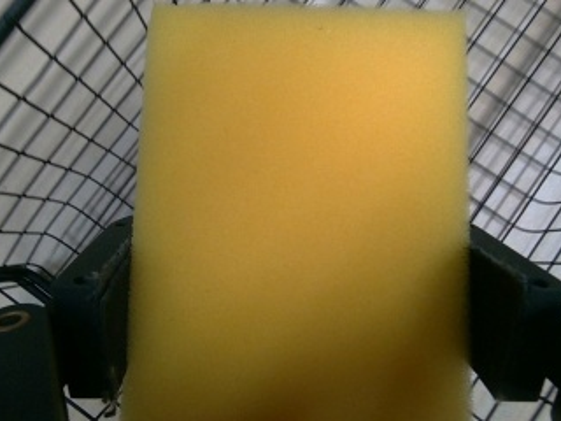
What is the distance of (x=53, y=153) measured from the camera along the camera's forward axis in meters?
0.142

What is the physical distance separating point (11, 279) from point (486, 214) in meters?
0.179

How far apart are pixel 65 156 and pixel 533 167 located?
0.598 feet

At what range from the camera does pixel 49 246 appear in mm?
142

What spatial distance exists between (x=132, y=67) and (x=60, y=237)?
0.073 metres

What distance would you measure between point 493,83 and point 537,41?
0.024m

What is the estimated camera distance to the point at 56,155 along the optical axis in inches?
5.68

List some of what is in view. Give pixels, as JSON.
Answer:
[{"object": "yellow sponge", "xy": [304, 218]}]

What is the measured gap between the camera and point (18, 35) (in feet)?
0.487

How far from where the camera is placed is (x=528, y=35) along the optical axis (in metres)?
0.156

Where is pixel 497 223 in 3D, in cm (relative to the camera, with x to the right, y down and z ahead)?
(8.2, 0.5, 15.0)

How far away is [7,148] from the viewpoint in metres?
0.101

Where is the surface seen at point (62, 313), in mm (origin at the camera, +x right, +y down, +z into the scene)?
(-36, 17, 60)

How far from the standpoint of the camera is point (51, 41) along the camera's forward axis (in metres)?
0.148

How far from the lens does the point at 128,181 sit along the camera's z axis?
0.145 metres
